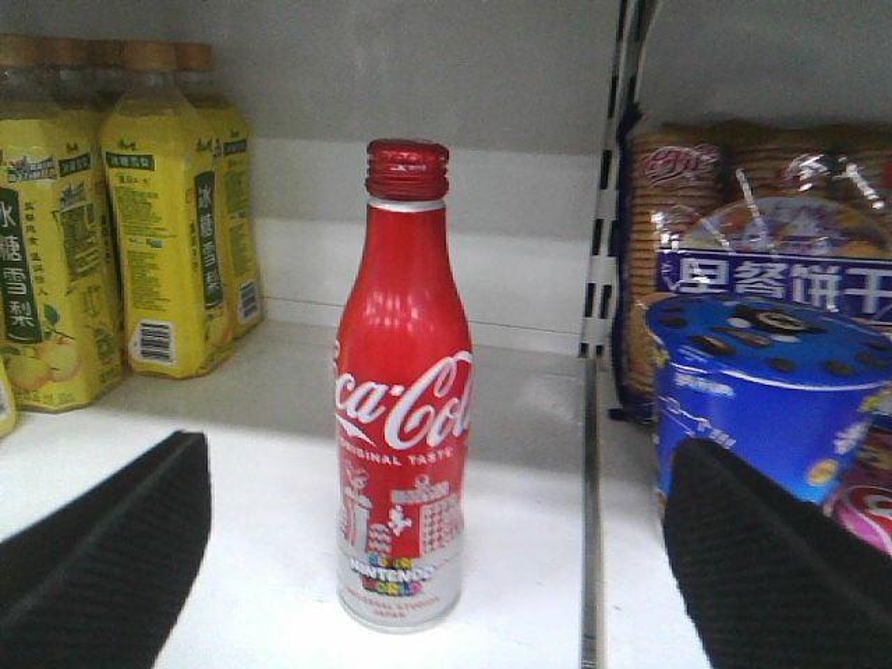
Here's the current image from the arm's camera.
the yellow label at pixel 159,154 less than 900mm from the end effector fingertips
yep

